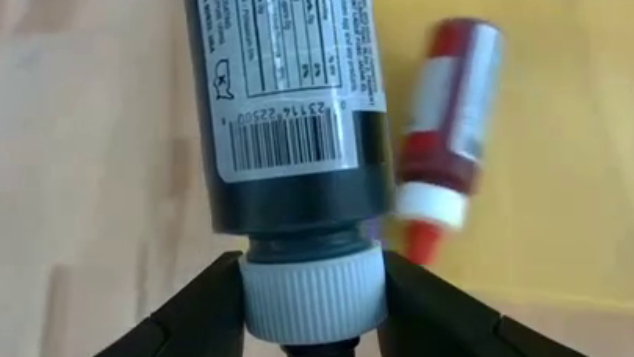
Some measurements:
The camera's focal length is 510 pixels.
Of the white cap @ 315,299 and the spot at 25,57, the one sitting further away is the spot at 25,57.
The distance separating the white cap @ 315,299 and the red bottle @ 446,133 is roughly 15.6 cm.
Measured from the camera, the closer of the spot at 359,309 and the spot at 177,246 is the spot at 359,309.
